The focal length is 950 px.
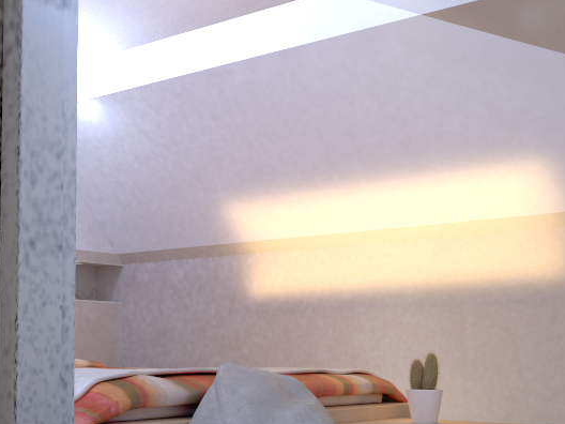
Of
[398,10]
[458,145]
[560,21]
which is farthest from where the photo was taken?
[458,145]

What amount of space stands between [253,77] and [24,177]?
4377 mm

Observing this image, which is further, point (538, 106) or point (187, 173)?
point (187, 173)

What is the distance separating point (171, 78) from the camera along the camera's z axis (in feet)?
18.7

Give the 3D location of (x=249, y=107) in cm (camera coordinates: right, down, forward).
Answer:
(-19, -60, 558)

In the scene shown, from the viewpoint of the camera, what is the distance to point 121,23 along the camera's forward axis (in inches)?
207

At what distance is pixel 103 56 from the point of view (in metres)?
5.81

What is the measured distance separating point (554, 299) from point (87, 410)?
314 centimetres

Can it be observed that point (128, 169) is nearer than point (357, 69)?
No

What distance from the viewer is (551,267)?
519 cm

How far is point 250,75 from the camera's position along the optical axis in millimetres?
5431

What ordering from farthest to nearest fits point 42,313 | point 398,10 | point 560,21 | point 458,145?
1. point 458,145
2. point 398,10
3. point 560,21
4. point 42,313

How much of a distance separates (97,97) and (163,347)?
184cm

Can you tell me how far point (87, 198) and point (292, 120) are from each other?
6.36 ft

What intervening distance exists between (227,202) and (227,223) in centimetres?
18

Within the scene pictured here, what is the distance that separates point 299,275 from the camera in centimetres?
610

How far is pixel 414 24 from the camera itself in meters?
4.82

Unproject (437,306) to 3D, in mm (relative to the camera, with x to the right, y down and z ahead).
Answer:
(879, 545, 5533)

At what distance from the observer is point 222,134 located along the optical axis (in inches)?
228

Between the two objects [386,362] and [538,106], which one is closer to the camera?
[538,106]

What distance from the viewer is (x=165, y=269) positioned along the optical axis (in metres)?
6.77

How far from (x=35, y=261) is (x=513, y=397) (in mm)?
4475

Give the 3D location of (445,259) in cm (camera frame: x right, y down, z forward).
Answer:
(92, 28, 554)
